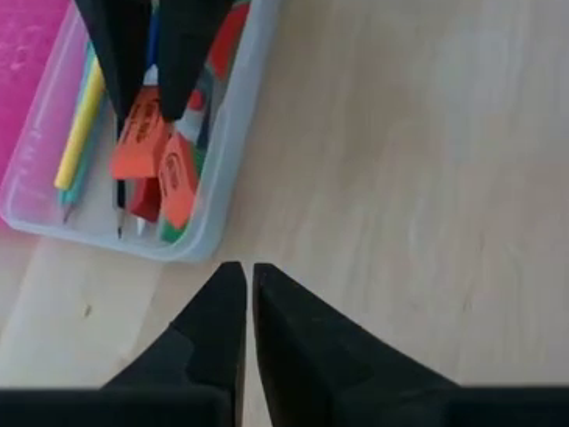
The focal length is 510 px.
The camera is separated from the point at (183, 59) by 19.5 cm.
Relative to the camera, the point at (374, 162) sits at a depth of 23.1 cm.
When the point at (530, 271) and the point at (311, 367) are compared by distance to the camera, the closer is the point at (311, 367).
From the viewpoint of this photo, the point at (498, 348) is 19.6 cm away.
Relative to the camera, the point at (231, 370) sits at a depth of 6.3 cm.
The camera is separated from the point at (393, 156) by 22.9 cm.
